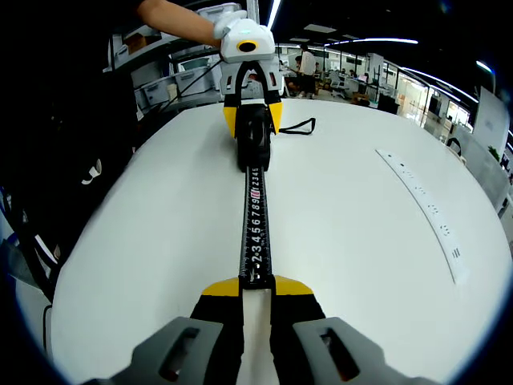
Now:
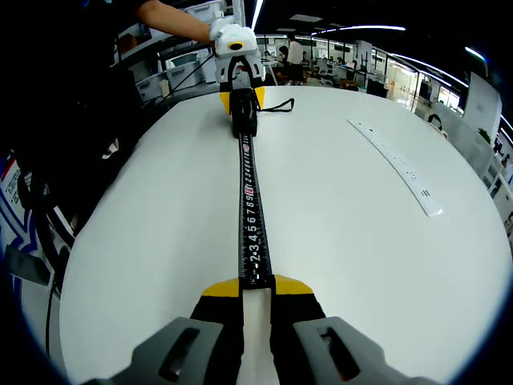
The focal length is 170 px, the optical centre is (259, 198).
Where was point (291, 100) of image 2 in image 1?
[311, 120]
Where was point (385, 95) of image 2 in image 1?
[396, 111]
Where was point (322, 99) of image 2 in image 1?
[342, 119]
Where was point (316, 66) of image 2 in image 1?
[328, 78]
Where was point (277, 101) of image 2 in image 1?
[295, 120]
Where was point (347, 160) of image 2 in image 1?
[379, 213]
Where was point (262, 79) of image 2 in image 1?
[279, 92]
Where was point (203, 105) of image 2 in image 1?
[208, 117]
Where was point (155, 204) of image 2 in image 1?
[138, 258]
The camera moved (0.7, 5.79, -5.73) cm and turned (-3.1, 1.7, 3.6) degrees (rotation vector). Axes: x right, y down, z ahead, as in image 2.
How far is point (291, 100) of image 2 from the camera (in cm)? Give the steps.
In image 1: (311, 120)
Lens distortion: too large to triangulate
Depth ≈ 37.2 cm
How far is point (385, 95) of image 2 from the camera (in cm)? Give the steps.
In image 1: (396, 111)
Lens distortion: too large to triangulate
Depth ≈ 308.8 cm
